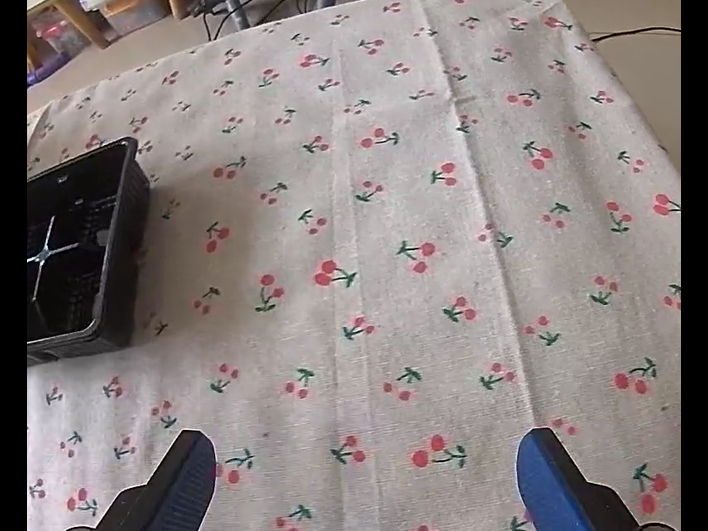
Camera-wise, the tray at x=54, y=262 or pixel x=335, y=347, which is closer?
pixel x=335, y=347
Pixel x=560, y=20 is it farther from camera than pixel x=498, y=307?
yes
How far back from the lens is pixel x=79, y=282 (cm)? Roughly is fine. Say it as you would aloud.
twenty-five centimetres
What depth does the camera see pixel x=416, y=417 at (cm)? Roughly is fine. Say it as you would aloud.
eighteen centimetres
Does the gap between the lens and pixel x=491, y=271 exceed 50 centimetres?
no
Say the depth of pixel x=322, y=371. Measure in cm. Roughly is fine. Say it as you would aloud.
nineteen centimetres
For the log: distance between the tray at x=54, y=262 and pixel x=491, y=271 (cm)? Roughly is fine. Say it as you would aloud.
twenty-two centimetres
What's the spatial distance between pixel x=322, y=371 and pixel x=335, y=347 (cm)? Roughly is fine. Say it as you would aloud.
one centimetre
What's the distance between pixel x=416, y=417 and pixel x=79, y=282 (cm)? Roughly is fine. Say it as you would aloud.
nineteen centimetres
